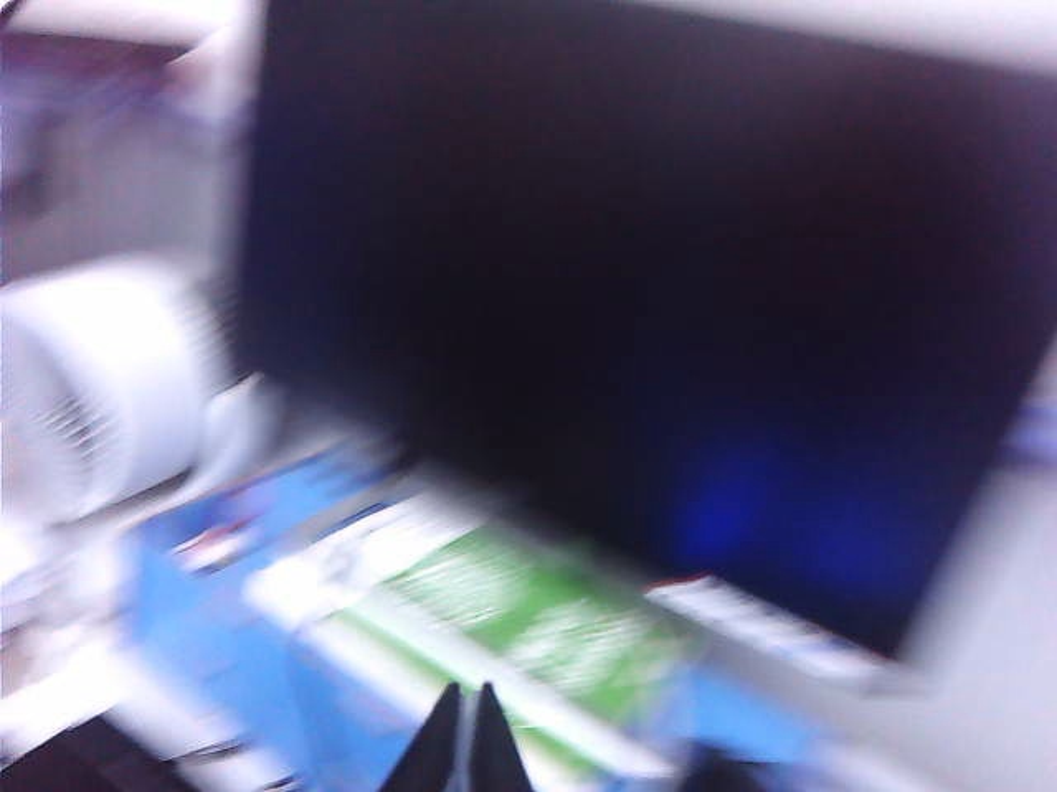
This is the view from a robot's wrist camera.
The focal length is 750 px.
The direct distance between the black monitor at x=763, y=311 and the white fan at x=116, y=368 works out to 19 inches.
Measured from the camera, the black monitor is 15 inches away.
